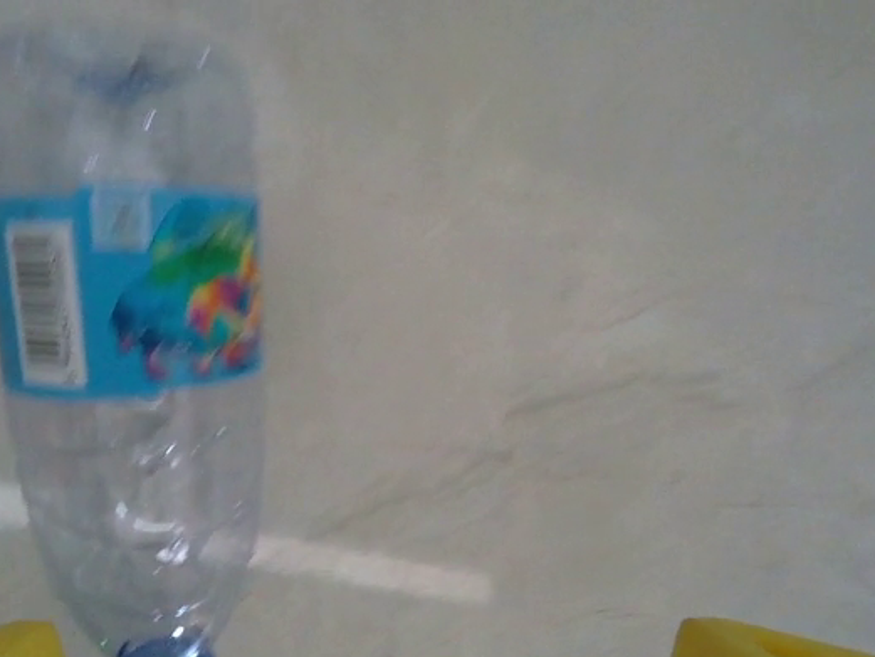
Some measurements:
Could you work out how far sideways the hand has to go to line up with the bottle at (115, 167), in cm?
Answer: Just about 5.6 centimetres to the left.
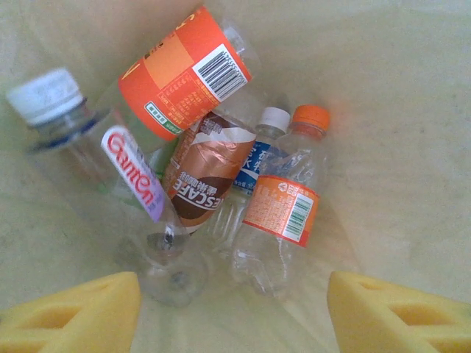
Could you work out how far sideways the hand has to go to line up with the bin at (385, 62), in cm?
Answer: Just about 8.7 centimetres to the right.
